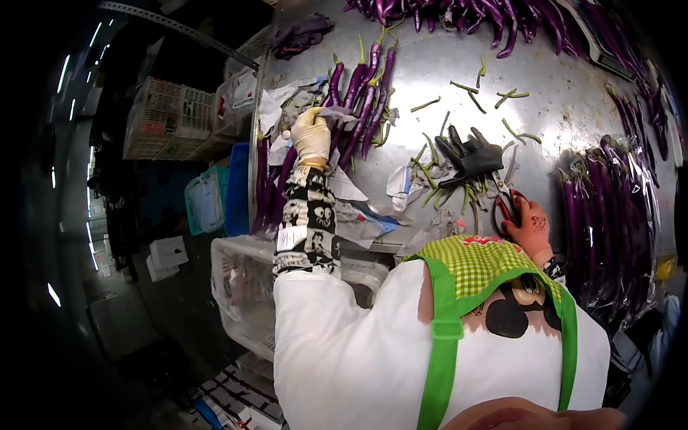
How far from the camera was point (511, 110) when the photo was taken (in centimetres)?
38.4

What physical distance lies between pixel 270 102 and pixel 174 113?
987 millimetres

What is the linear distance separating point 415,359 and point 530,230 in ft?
1.158

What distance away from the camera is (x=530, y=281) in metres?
0.197

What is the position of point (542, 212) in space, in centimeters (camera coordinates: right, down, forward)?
(39.3, -1.2, 34.0)

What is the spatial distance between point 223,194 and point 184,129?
1.751 ft

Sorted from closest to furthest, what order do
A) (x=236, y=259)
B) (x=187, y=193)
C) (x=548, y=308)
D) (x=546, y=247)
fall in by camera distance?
(x=548, y=308), (x=546, y=247), (x=236, y=259), (x=187, y=193)

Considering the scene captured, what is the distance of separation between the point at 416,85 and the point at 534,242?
0.449 m

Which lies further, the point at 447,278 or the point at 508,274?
the point at 447,278

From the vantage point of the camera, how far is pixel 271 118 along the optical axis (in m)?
0.574

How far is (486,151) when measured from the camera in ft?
1.284

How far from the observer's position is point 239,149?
127.8 cm

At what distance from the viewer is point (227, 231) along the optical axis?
4.207 ft

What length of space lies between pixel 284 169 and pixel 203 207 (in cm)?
125.8

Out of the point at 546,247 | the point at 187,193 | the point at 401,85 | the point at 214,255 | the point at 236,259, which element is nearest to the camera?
the point at 546,247

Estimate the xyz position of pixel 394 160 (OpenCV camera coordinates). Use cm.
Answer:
(9.1, -13.6, 50.8)

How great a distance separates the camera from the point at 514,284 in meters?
0.200

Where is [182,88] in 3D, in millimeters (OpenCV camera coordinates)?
(-1138, -843, 899)

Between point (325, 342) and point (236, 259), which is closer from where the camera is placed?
point (325, 342)

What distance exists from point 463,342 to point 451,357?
2.0 centimetres

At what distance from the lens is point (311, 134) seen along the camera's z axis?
370mm

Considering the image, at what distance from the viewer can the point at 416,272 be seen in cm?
27.6
